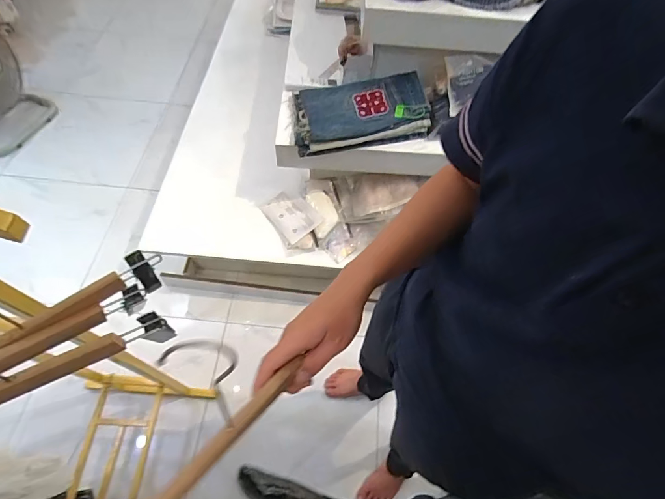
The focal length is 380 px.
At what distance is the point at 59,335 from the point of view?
419 mm

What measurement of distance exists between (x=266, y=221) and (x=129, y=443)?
830 millimetres

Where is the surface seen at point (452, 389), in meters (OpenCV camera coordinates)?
(0.129, 0.150, 0.410)

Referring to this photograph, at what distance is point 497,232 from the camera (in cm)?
31.2

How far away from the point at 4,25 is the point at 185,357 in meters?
2.059

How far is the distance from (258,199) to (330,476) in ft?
3.114

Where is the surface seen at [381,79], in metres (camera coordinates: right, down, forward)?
(0.152, -0.526, 1.182)

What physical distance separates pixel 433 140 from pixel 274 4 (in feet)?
4.105

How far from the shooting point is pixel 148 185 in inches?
74.43

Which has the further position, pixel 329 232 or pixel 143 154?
pixel 143 154

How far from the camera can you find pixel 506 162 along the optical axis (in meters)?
0.289

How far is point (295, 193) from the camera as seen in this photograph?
1.378 meters

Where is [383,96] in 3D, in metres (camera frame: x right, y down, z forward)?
(0.154, -0.462, 1.156)

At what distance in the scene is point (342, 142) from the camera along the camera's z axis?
1116mm

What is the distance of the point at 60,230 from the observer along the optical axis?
1.515 meters

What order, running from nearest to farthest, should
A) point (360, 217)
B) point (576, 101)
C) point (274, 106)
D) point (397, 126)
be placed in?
1. point (576, 101)
2. point (397, 126)
3. point (360, 217)
4. point (274, 106)

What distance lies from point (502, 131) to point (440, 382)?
0.900 ft

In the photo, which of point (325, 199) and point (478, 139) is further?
point (325, 199)

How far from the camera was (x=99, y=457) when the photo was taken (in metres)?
1.170

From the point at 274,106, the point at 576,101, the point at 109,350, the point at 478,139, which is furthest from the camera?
the point at 274,106

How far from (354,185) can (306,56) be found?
0.530m

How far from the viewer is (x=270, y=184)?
1.404 m
